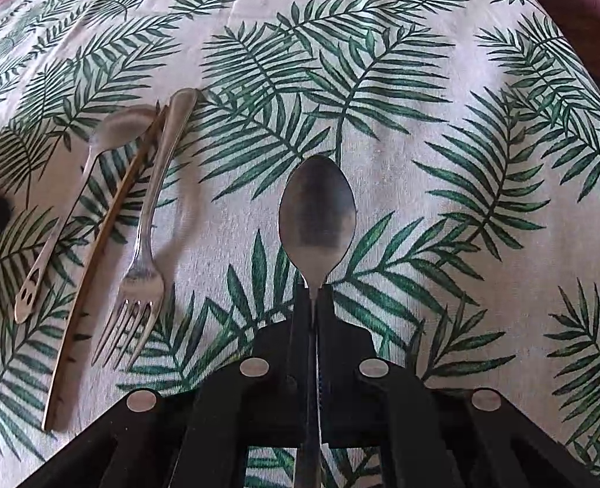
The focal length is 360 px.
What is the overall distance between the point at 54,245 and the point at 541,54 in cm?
37.1

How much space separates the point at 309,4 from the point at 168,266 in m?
0.233

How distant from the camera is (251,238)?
0.171 meters

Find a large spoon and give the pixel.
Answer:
(317,211)

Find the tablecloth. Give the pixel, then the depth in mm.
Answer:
(431,105), 193 mm

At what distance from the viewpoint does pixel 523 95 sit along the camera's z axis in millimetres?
192

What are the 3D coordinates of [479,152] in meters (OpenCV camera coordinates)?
(0.100, -0.049, 0.177)

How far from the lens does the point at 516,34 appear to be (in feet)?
0.713

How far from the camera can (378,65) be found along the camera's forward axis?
0.210 meters

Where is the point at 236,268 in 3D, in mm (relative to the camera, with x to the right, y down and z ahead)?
(-30, 12, 166)

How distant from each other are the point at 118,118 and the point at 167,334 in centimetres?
15.4

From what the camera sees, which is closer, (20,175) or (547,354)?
(547,354)

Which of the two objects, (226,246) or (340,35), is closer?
(226,246)

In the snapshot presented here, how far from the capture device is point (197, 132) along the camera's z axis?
0.202 m

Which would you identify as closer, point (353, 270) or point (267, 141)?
point (353, 270)

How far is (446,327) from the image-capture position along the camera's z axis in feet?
0.476

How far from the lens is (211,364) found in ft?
0.491

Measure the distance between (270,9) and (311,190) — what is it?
21.0 centimetres

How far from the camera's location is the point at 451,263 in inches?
6.13
